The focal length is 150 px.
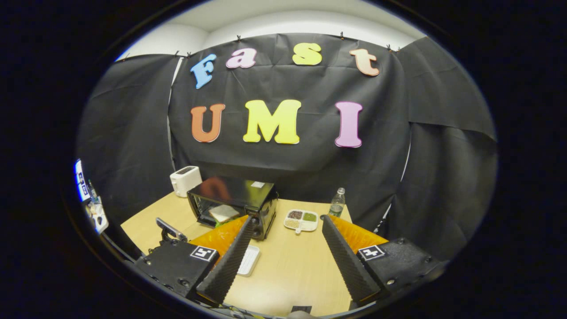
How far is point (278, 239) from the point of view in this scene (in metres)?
0.50

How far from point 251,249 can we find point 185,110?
1.17 m

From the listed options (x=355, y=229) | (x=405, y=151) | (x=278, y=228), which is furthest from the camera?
(x=405, y=151)

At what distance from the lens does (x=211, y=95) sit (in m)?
0.81

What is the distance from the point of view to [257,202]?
471 mm

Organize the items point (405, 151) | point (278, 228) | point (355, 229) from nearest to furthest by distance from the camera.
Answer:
point (355, 229), point (278, 228), point (405, 151)

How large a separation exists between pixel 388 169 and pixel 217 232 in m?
0.95

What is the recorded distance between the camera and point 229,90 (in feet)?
2.58

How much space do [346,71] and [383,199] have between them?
0.97 m

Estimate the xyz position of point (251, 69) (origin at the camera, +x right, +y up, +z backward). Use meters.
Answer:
(-0.226, 0.702, -0.736)

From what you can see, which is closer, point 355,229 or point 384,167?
point 355,229

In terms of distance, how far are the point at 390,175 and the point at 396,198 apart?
7.65 inches

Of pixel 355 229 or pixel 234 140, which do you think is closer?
pixel 355 229

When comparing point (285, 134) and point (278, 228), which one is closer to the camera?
point (278, 228)

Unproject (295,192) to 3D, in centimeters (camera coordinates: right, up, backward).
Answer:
(6.3, -21.8, -88.7)

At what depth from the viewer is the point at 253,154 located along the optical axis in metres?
0.88

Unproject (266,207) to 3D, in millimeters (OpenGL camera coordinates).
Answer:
(-72, -188, -502)

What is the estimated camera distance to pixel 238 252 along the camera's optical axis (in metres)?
0.09

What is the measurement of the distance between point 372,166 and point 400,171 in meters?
0.23

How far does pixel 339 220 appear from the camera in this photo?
12.5 cm

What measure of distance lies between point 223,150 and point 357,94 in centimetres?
94.6

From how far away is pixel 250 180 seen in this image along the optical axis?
642mm

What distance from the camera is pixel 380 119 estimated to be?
0.68 meters
